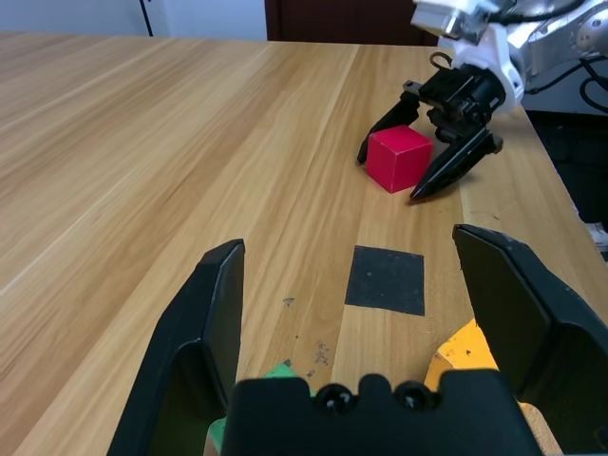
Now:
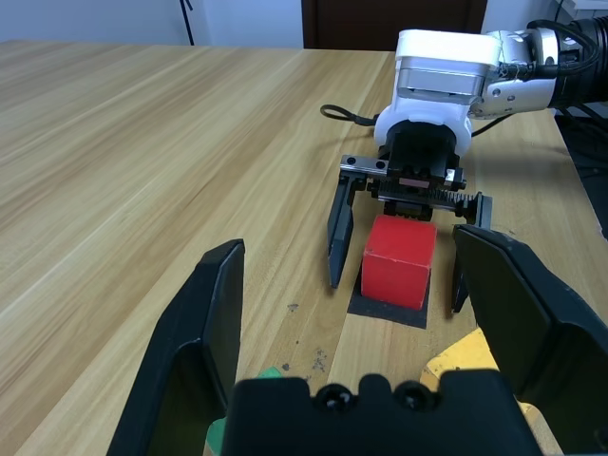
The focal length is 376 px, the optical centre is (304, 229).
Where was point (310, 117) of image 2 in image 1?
[287, 108]
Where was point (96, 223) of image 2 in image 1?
[67, 222]
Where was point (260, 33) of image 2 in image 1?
[223, 26]
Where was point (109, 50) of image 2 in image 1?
[65, 40]
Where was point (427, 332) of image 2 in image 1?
[426, 318]
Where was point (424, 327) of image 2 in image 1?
[422, 314]
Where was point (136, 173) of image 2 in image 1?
[107, 168]
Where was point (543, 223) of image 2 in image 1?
[525, 208]
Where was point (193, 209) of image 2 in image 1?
[173, 204]
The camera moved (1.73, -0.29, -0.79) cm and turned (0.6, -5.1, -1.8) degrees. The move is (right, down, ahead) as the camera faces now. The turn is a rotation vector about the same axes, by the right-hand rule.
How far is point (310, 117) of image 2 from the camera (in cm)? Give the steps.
Same point in image 1: (287, 108)
Lens distortion: small
With the camera's turn undone = (287, 108) rotated by (-0.6, 5.1, 1.8) degrees = (324, 112)
Shift in x = 324 - 310 = 14 px
Pixels from centre = 324 - 304 = 20 px
Depth = (focal length * move right - pixels from centre * move ahead) / shift = (376 * 1.73 - 20 * (-0.79)) / 14 = (650.48 - (-15.8)) / 14 = 666.28 / 14 = 47.6 cm
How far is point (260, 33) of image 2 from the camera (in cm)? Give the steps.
Same point in image 1: (223, 26)
Lens distortion: small
With the camera's turn undone = (223, 26) rotated by (-0.6, 5.1, 1.8) degrees = (264, 32)
Shift in x = 264 - 260 = 4 px, too small to triangulate
Depth ~ 193.8 cm
